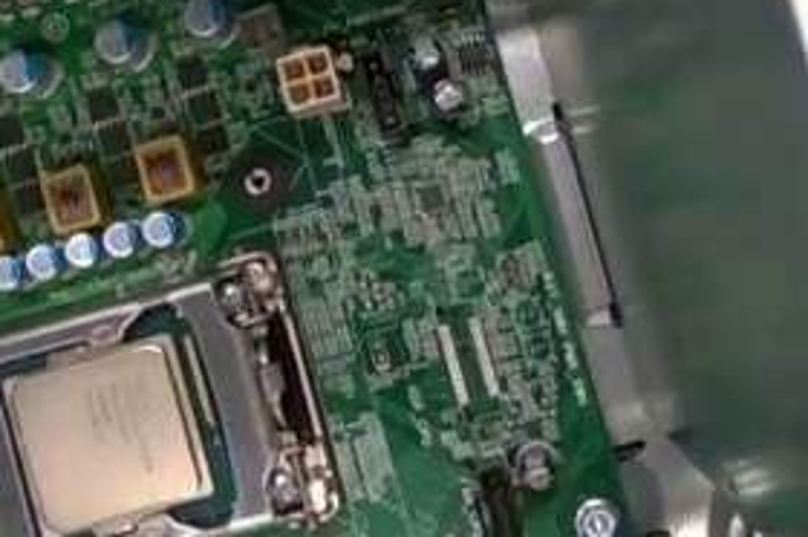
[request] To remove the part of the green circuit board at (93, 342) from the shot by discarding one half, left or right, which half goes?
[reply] left
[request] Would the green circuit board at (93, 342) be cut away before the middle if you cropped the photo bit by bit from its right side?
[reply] no
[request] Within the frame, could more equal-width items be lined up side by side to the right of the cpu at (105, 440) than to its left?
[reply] yes
